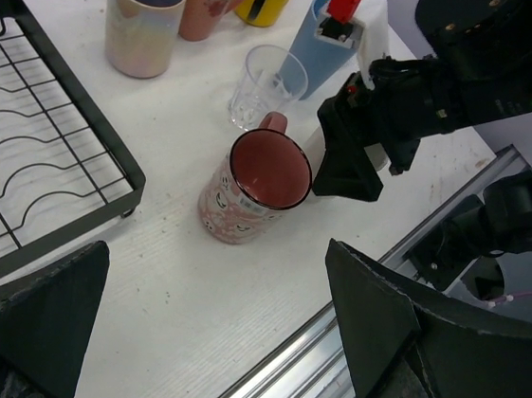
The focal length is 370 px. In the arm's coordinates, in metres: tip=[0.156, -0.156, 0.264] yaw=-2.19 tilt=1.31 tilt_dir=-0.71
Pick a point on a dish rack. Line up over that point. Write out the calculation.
Dish rack: at (29, 169)
Where the gripper would land: (140, 334)
Error right in the image ~ -0.134 m
Error up in the image ~ 0.160 m
Image right, in the arm's axes = (cos(yaw), sin(yaw)) = (cos(-2.19), sin(-2.19)) = (-0.580, -0.814)
Image up, in the arm's axes = (-sin(yaw), cos(yaw)) = (0.814, -0.580)
Move = error right * image right + error up * image up = -0.134 * (-0.580, -0.814) + 0.160 * (0.814, -0.580) = (0.208, 0.016) m
Target = tip + move = (0.156, -0.156) + (0.208, 0.016) = (0.364, -0.140) m
Distance to move = sqrt(0.208**2 + 0.016**2) = 0.209 m
Lined up to begin with (within 0.02 m)? 0.209 >= 0.02, so no
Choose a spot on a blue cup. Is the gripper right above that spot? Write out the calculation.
Blue cup: at (321, 58)
Where the gripper would land: (140, 334)
Error right in the image ~ 0.184 m
Error up in the image ~ 0.338 m
Image right, in the arm's axes = (cos(yaw), sin(yaw)) = (cos(-2.19), sin(-2.19)) = (-0.580, -0.814)
Image up, in the arm's axes = (-sin(yaw), cos(yaw)) = (0.814, -0.580)
Move = error right * image right + error up * image up = 0.184 * (-0.580, -0.814) + 0.338 * (0.814, -0.580) = (0.168, -0.346) m
Target = tip + move = (0.156, -0.156) + (0.168, -0.346) = (0.324, -0.502) m
Distance to move = sqrt(0.168**2 + (-0.346)**2) = 0.385 m
Lined up (within 0.02 m)? 0.385 >= 0.02, so no
